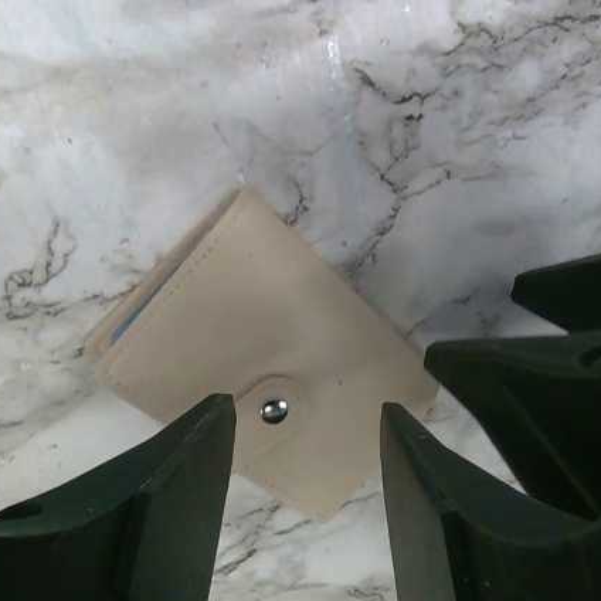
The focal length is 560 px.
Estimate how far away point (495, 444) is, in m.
0.182
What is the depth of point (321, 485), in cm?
21.0
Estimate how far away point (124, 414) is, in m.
0.198
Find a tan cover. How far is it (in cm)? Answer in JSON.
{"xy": [254, 319], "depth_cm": 18.0}
